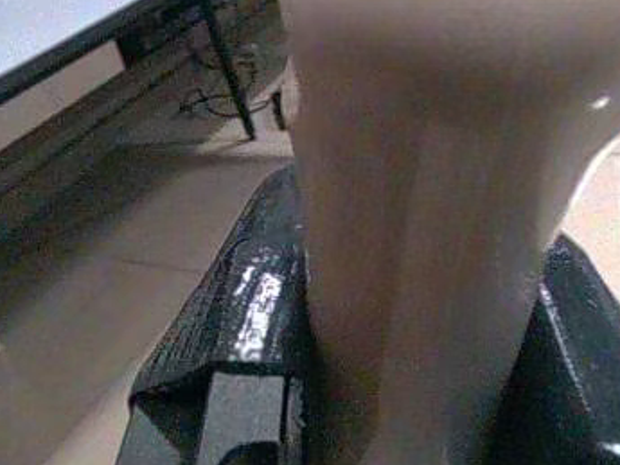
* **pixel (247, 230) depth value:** 7 cm
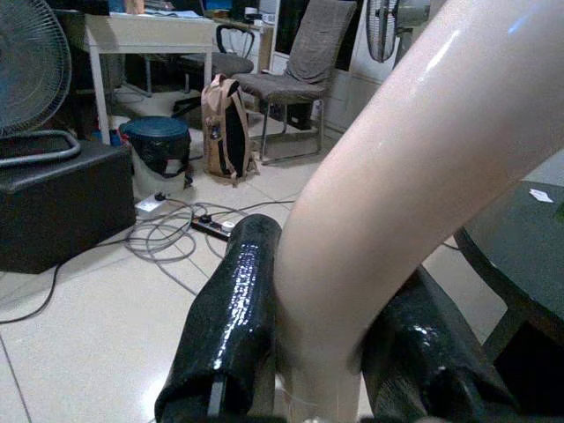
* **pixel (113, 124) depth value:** 139 cm
